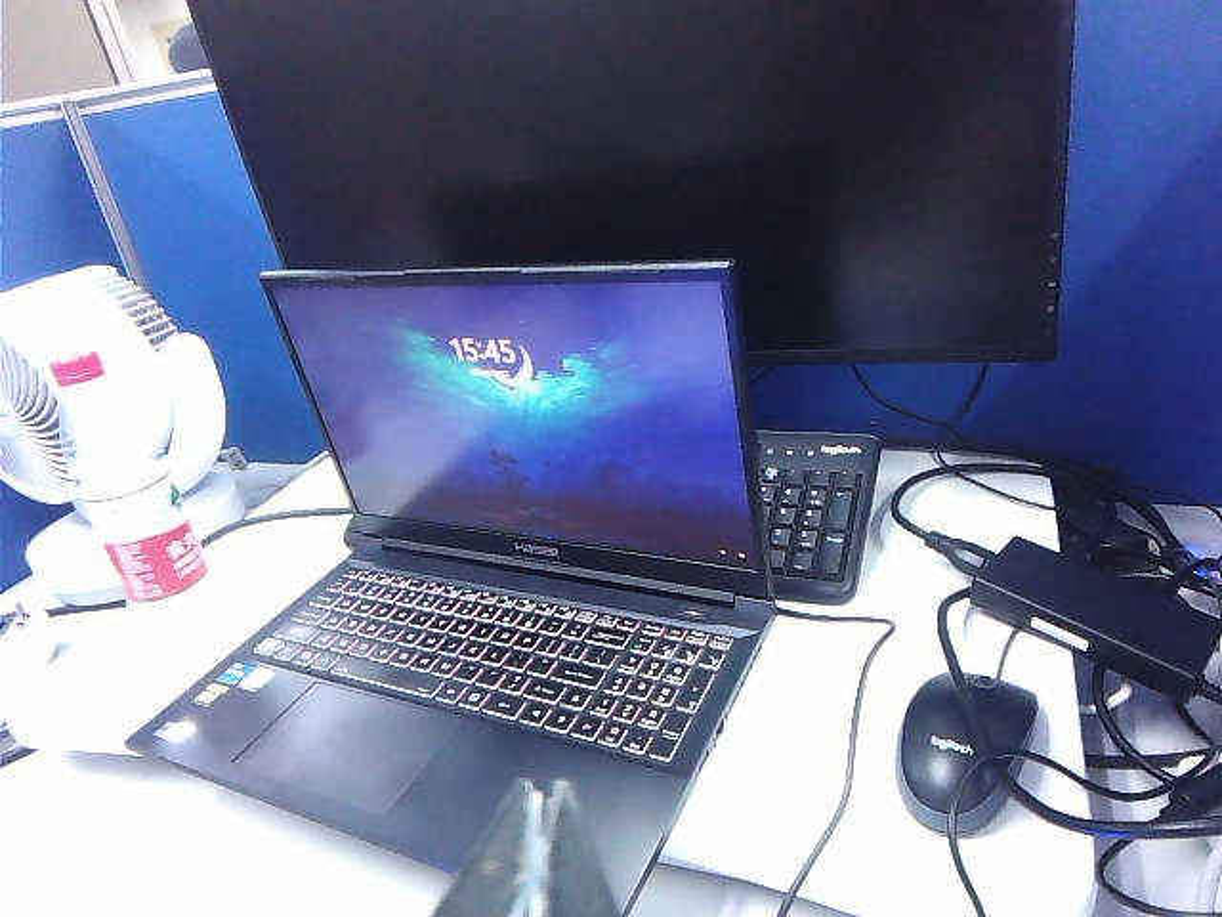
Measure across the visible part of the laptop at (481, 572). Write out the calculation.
True span ~ 33.2 cm
Edge pixels: (401, 852), (569, 269)
Span in pixels = sqrt((569 - 401)**2 + (852 - 269)**2) = 607 px
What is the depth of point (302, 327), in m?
0.630
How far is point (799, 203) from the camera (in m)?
0.581
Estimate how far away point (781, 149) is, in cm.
56.7
